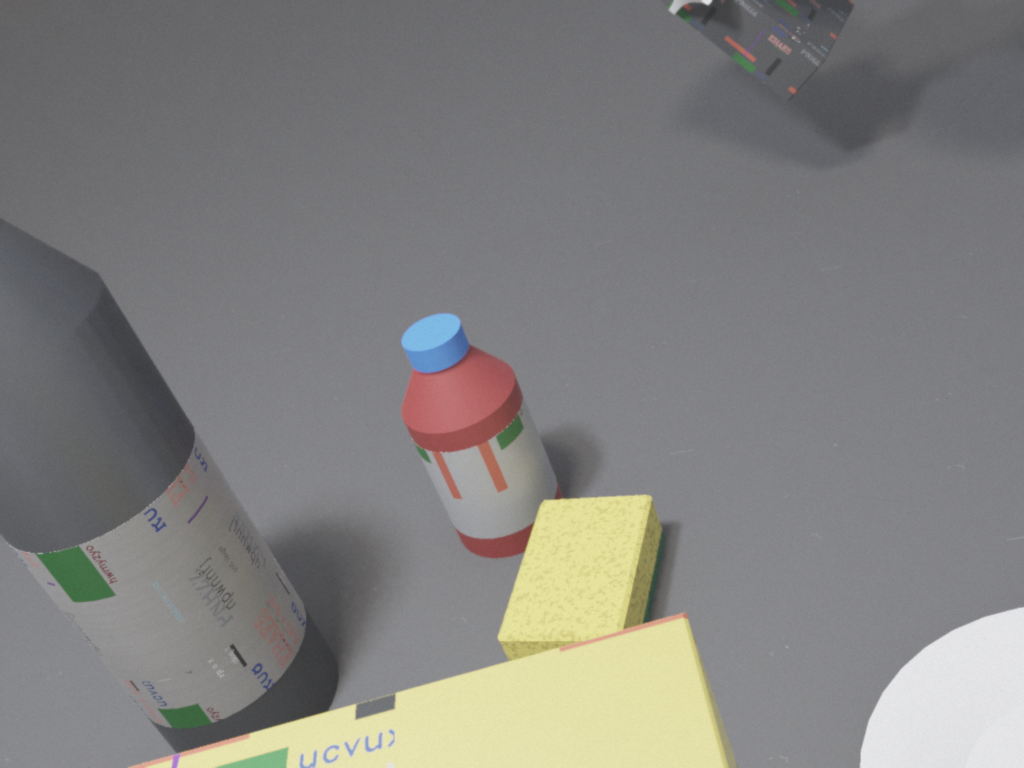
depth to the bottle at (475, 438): 21.4 in
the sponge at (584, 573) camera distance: 20.4 in
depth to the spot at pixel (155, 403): 17.7 in
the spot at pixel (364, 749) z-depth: 9.8 in
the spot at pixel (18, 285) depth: 16.0 in
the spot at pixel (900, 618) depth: 19.0 in
